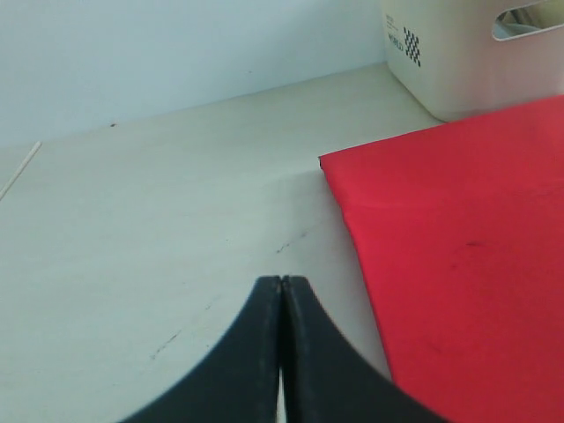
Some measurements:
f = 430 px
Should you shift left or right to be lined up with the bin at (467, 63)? right
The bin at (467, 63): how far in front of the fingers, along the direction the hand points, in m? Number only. 0.341
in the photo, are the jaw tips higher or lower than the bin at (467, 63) lower
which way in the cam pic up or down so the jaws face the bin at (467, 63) up
